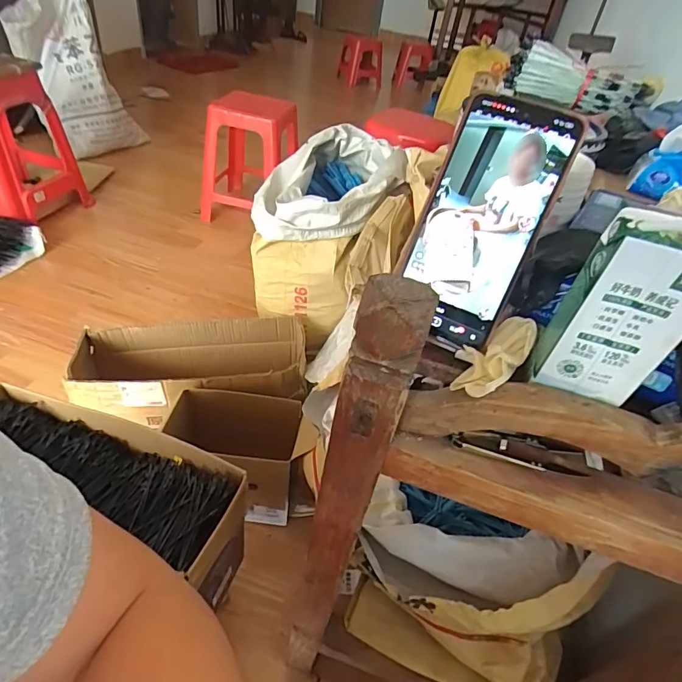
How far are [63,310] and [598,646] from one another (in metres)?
1.574

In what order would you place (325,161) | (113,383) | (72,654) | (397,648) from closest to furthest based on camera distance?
(72,654) < (397,648) < (113,383) < (325,161)

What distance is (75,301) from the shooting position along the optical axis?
1.491 meters

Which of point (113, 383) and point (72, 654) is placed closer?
point (72, 654)

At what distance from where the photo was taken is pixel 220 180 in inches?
88.79

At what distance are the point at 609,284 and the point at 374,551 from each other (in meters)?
0.379

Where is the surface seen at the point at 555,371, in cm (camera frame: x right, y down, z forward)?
(13.4, 1.9, 28.4)

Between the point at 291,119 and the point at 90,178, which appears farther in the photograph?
the point at 90,178

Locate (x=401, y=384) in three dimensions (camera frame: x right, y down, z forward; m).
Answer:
(0.039, 0.028, 0.288)

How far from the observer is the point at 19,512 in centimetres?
18.4

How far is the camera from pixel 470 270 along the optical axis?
31.5cm

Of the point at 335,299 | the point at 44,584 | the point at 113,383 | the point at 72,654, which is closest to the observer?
the point at 44,584

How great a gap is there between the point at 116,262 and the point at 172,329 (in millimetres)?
838

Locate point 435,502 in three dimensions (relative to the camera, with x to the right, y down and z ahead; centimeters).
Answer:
(13.5, 23.1, 64.7)

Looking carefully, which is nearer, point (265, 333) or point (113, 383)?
point (113, 383)

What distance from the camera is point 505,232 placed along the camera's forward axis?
1.004 feet

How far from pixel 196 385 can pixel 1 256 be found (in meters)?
1.193

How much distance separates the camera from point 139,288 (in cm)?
155.3

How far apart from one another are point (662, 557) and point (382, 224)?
2.697 ft

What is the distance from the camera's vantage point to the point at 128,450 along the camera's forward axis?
2.049 ft

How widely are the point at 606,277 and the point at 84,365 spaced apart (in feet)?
3.726

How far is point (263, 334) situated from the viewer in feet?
3.677

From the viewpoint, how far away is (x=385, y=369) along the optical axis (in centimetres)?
28.8
